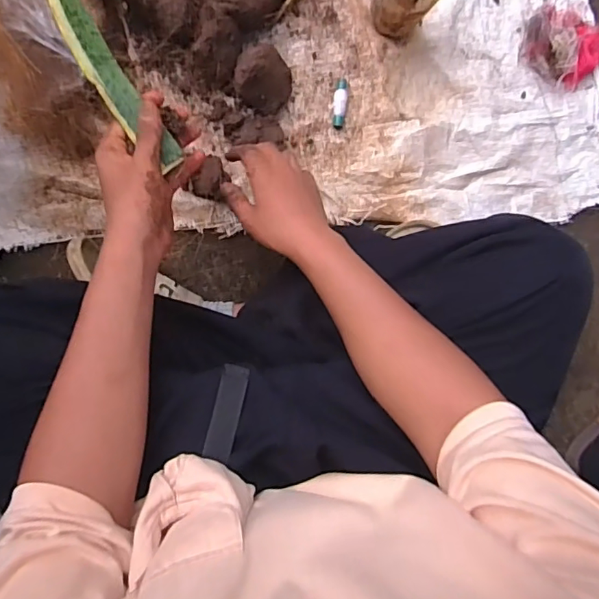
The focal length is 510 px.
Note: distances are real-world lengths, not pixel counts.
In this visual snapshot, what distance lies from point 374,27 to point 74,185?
1.407 ft

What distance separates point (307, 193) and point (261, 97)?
0.169 metres

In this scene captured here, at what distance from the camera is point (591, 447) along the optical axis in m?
0.775

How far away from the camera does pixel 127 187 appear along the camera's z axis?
427mm

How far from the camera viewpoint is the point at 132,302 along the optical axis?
431mm

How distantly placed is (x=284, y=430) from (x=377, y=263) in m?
0.206

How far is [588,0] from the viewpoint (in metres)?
0.689

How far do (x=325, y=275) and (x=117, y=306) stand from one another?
0.191m

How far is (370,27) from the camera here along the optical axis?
659 millimetres

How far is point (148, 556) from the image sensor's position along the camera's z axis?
0.361 metres

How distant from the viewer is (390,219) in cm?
68.9

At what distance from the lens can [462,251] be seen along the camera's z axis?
0.507 m

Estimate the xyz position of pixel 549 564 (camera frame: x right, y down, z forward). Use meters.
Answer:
(0.140, 0.148, 0.287)

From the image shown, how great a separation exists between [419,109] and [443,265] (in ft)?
0.909

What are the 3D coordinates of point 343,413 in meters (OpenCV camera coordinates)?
(0.039, 0.102, 0.458)

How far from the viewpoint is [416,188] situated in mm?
700

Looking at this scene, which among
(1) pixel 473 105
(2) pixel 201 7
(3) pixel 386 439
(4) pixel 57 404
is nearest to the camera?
(4) pixel 57 404

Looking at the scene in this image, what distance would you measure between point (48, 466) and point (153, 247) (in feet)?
0.625

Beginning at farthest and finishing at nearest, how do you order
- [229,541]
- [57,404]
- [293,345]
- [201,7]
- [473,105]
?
1. [473,105]
2. [201,7]
3. [293,345]
4. [57,404]
5. [229,541]

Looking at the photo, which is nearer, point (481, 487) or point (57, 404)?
point (481, 487)

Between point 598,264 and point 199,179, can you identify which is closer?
point 199,179

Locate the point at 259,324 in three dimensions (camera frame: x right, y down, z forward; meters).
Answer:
(-0.043, 0.027, 0.549)
